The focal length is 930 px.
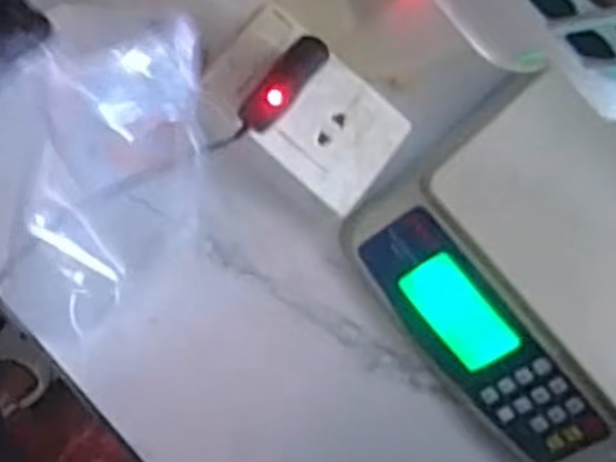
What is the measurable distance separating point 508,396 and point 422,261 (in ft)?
0.342

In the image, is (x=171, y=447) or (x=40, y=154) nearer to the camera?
(x=40, y=154)

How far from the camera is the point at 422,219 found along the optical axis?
0.596 m

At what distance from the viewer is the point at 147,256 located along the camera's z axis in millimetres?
572

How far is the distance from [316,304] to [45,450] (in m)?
0.635

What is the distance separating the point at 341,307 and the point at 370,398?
64 millimetres

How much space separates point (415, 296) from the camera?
61.2cm

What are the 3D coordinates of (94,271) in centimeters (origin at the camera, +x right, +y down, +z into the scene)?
(-13.2, 2.6, 56.3)

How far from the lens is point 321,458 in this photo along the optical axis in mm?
638

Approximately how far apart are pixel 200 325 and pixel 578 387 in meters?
0.238

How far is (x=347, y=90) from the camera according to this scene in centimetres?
57.3

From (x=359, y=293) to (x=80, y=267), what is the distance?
18.4cm

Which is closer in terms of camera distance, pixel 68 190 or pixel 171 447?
pixel 68 190

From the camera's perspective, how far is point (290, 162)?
1.834 feet

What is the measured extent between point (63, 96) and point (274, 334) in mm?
235

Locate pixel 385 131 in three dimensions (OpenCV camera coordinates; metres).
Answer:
(0.046, -0.062, 0.581)

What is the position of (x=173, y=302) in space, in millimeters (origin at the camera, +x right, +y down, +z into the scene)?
(-89, 47, 601)

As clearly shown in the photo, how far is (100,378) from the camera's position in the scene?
1.938 feet

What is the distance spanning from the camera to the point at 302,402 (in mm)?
634

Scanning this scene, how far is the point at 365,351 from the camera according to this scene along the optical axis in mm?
631

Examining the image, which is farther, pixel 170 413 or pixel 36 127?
pixel 170 413
